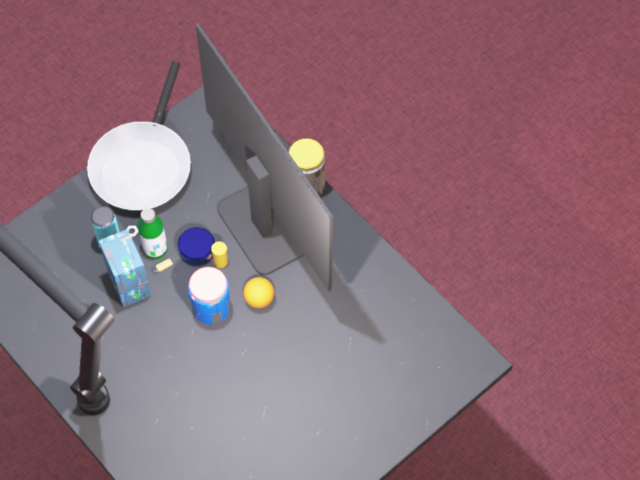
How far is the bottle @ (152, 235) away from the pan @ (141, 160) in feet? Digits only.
0.9

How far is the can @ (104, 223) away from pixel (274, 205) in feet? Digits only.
1.2

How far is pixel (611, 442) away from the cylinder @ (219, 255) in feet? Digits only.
4.6

